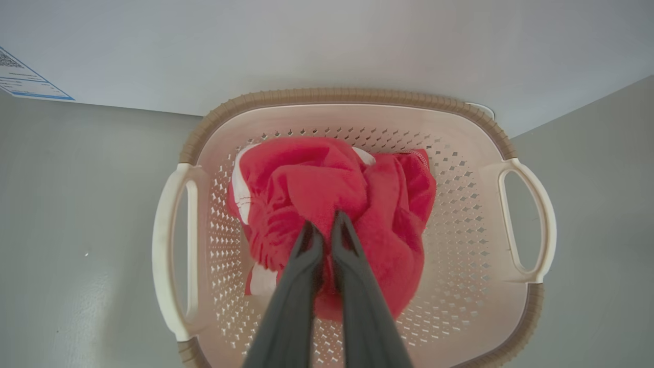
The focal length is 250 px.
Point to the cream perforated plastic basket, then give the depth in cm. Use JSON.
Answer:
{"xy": [347, 95], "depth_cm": 21.9}

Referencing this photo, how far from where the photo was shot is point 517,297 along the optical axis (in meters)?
0.193

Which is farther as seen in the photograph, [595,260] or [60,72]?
[595,260]

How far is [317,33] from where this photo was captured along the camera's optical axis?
0.163 metres

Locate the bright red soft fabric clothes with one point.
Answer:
[306,173]

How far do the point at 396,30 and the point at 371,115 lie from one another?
85 millimetres

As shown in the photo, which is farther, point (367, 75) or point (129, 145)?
point (129, 145)

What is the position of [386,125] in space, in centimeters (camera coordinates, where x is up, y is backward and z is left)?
(5.3, -24.6, -5.9)

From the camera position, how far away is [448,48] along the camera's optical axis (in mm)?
172

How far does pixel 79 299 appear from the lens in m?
0.252

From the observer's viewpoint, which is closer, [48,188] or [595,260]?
[48,188]

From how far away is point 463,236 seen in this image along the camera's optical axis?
0.798ft

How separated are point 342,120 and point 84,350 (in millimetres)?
356

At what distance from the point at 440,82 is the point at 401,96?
3.3 cm

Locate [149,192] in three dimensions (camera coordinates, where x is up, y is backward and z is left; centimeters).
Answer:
(-1.5, -28.8, 20.8)

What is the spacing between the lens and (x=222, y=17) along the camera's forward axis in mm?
151

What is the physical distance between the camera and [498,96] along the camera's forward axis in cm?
23.1

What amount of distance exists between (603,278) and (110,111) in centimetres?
80.6

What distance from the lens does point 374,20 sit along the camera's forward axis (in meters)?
0.151
